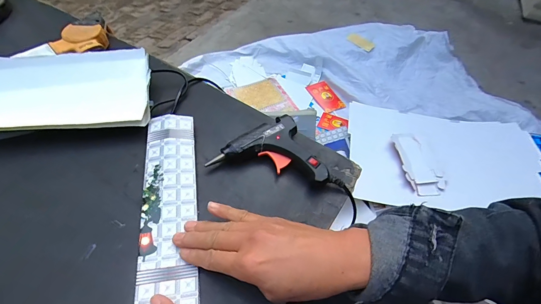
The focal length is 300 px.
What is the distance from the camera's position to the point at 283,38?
1.271 metres

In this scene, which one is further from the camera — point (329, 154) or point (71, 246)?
point (329, 154)

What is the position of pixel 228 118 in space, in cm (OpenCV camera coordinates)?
(-5.9, -4.7, 42.1)

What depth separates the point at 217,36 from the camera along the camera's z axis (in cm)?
137.0

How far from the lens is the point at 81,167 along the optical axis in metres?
0.356

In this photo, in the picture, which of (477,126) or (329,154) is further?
(477,126)

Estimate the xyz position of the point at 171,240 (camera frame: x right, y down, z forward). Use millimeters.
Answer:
(-104, 93, 315)

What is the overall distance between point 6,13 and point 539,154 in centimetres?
130.8

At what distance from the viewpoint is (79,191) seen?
13.50 inches

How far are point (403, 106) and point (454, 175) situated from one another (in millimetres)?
408

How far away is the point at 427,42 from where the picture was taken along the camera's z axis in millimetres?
1344

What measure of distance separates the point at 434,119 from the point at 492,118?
31.8cm

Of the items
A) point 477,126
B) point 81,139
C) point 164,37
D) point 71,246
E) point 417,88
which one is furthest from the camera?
point 164,37

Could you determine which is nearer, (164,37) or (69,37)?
(69,37)

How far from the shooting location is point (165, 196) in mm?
336

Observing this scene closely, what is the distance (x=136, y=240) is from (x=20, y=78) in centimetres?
29.8

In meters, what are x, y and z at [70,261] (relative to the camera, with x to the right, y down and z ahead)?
(-0.201, 0.110, 0.302)

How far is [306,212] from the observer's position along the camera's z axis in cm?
34.3

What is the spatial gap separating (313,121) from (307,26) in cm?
113.7

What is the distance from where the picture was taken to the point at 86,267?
30.0 cm

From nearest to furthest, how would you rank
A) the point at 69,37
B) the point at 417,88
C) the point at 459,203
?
the point at 69,37, the point at 459,203, the point at 417,88

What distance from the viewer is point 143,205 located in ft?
1.090

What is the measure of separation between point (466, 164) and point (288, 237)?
2.654 ft
